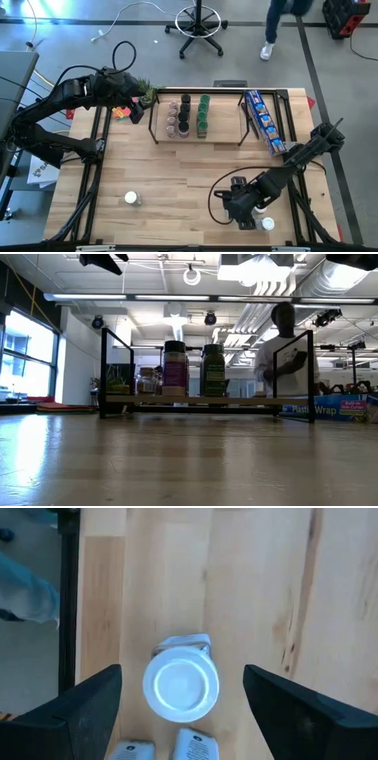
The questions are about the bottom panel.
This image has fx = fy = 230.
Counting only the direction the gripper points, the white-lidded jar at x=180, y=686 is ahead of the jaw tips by 1.5 centimetres.
